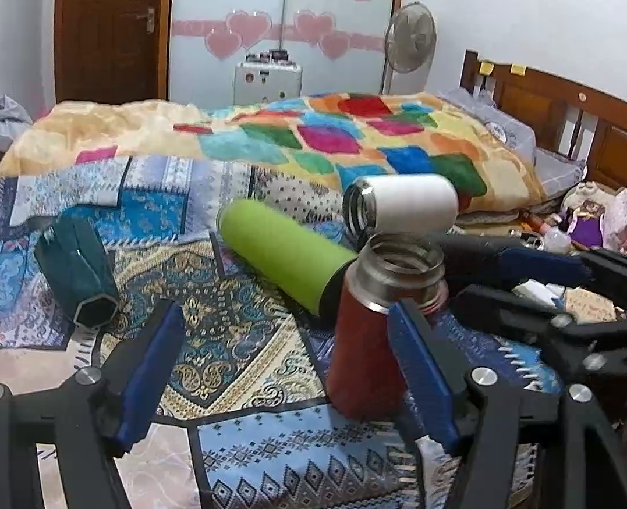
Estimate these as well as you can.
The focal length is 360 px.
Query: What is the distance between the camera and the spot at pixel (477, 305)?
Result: Approximately 0.136 m.
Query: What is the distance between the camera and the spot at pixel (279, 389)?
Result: Approximately 0.251 m.
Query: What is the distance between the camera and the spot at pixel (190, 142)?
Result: Approximately 0.649 m.
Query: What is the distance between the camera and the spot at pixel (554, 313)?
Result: Approximately 0.113 m.
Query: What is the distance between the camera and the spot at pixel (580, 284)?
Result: Approximately 0.160 m.
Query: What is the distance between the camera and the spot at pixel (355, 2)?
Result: Approximately 1.893 m.
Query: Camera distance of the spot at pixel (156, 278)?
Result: Approximately 0.341 m.
